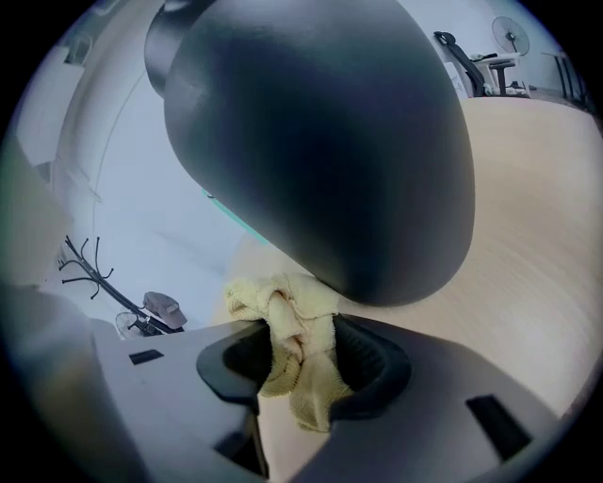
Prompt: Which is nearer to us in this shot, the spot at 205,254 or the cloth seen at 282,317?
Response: The cloth seen at 282,317

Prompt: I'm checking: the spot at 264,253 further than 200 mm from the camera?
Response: Yes

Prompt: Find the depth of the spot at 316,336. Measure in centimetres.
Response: 8.8 cm

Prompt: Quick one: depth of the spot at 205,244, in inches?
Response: 39.3 in

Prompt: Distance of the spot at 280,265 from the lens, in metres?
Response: 0.345 m

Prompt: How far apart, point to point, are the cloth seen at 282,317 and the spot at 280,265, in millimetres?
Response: 268 mm

